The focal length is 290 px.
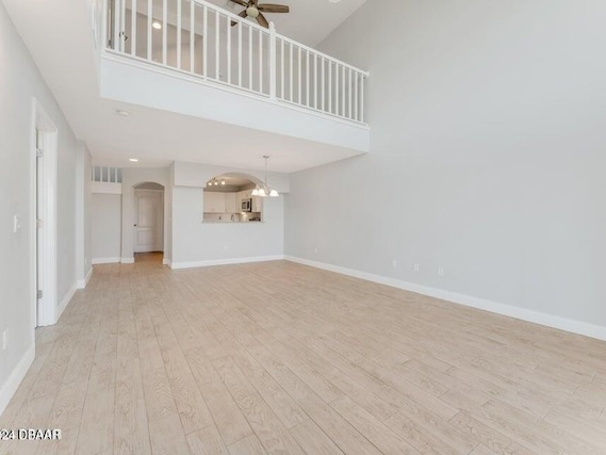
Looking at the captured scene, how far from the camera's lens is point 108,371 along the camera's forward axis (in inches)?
86.0

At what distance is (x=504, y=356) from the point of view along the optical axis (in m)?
2.34

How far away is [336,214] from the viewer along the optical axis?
606 cm

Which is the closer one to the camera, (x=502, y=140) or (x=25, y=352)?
(x=25, y=352)

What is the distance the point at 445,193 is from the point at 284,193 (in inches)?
181

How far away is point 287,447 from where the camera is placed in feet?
4.72

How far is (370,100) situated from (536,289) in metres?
3.89

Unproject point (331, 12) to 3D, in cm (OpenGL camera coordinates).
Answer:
(59, 431, -572)

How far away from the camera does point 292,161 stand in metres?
6.06

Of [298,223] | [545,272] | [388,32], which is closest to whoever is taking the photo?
[545,272]

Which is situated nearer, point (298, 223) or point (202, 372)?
point (202, 372)

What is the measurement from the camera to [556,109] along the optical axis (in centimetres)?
290

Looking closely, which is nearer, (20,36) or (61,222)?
(20,36)

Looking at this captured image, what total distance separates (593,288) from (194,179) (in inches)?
262

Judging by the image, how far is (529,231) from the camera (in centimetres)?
311

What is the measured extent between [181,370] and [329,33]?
6.95m

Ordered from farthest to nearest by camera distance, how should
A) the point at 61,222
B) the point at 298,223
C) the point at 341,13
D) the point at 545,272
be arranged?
the point at 298,223 → the point at 341,13 → the point at 61,222 → the point at 545,272

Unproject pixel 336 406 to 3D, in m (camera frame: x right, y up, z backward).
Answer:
(0.20, -1.09, -1.73)

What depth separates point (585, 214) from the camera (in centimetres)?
273

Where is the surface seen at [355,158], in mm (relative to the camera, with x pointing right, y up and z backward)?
(1031, 1351, -5538)

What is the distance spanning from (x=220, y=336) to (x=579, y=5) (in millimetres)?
4842

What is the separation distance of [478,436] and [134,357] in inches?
97.3

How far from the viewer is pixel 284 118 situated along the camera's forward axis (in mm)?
4126
